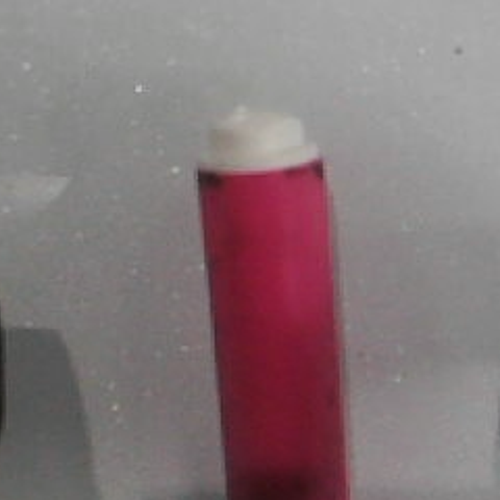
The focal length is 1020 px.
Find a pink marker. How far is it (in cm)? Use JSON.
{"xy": [271, 386], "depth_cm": 12.2}
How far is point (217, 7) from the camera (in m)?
0.129
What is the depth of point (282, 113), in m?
0.130
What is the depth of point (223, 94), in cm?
13.0
